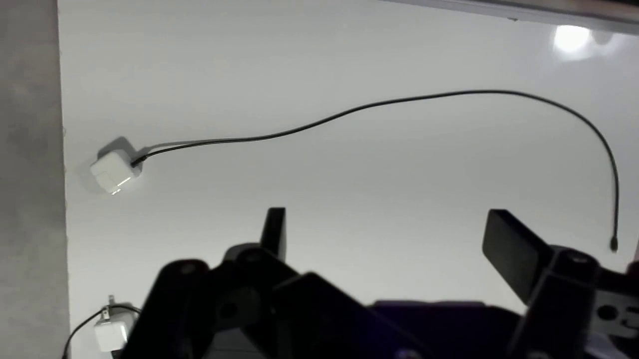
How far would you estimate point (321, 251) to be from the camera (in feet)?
1.832

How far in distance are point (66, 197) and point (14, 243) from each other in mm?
99

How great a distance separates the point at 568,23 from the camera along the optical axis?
1.723 feet

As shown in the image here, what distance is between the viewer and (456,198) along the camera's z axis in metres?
0.564

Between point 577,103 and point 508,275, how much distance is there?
0.544 meters

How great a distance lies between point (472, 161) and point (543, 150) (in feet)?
0.378

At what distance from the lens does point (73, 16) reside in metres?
0.462

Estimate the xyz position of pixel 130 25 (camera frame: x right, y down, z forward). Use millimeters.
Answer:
(-244, -200, 470)

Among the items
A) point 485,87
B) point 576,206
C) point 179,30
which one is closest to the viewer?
point 179,30

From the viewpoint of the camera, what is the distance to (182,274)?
104 mm

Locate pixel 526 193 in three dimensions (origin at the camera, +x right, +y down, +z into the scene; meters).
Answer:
(0.322, 0.019, 0.575)

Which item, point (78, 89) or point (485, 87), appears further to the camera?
point (485, 87)

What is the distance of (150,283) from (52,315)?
0.480ft

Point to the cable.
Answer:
(360, 106)

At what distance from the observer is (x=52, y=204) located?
504 millimetres

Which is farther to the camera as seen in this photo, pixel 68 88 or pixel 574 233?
pixel 574 233

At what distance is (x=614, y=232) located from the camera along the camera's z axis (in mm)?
606

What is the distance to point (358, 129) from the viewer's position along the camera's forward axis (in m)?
0.527
